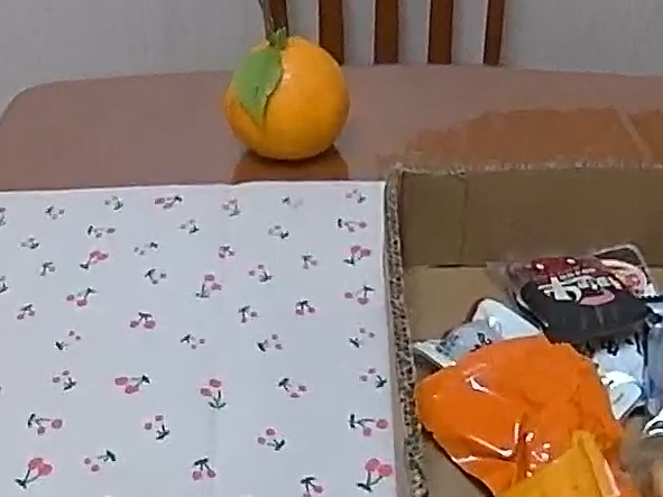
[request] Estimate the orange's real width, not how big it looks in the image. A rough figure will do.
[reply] 75 mm
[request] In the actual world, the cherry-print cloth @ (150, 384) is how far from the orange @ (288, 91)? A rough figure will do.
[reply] 211 mm
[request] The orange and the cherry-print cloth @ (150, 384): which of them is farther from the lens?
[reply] the orange
